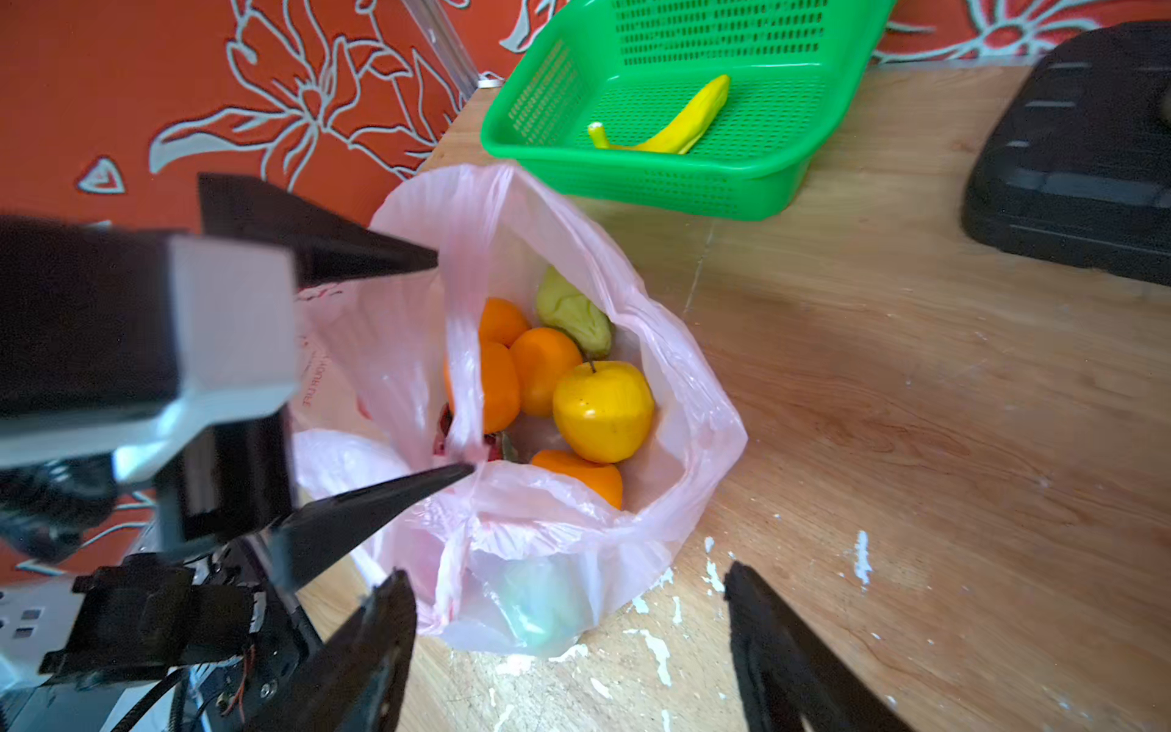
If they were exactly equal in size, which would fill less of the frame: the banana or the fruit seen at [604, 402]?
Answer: the banana
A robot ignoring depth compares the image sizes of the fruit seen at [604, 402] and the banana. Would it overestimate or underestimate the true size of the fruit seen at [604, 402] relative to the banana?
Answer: overestimate
